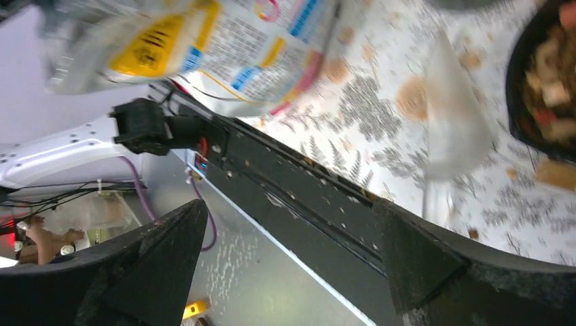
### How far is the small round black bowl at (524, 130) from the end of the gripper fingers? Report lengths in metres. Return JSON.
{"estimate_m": 0.155}

